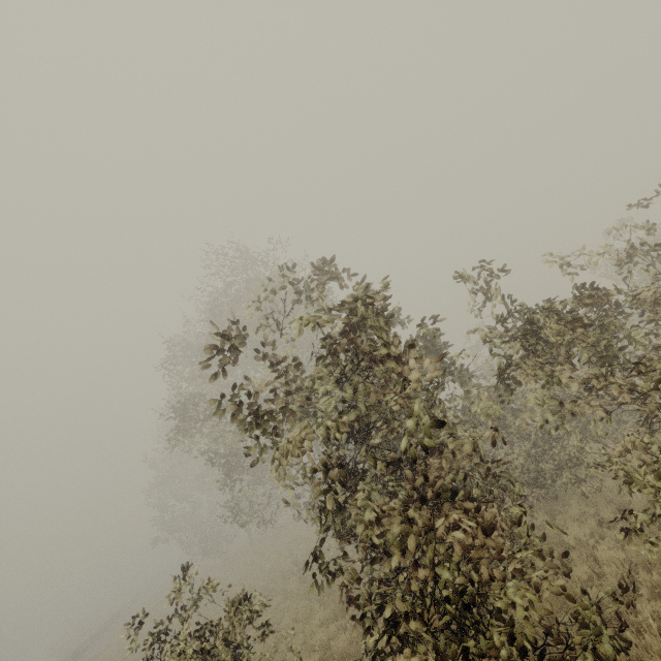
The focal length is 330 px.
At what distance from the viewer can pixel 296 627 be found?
11.1 metres

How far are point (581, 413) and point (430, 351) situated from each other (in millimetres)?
3537

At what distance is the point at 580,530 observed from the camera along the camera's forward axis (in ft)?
25.1

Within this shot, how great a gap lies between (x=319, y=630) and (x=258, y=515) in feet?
23.1

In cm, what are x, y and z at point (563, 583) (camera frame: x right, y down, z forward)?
(256, 278, 364)

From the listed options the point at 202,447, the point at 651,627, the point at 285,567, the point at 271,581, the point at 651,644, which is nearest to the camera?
the point at 651,644

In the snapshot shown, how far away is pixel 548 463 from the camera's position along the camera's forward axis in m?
9.29

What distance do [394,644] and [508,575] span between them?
1.71 metres

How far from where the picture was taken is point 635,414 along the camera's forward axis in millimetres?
9945

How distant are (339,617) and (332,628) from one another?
0.57 meters

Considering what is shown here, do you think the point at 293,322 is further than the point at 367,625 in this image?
No

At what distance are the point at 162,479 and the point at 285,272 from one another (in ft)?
83.1

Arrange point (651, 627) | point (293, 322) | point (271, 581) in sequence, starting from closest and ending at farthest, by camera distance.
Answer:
point (293, 322) → point (651, 627) → point (271, 581)

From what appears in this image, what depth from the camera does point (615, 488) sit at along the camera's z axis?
8.65 m

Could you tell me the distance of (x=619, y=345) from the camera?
2083cm

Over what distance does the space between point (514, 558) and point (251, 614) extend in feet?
13.8

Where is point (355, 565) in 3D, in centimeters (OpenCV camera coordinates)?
(100, 931, 1310)

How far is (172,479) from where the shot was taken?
31.8 m

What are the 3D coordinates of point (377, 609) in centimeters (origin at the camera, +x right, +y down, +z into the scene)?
(63, 372, 440)

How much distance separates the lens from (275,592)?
1577 cm

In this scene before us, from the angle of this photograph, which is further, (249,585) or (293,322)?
(249,585)

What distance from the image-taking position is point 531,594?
11.7 feet

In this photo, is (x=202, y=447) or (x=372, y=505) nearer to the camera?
(x=372, y=505)
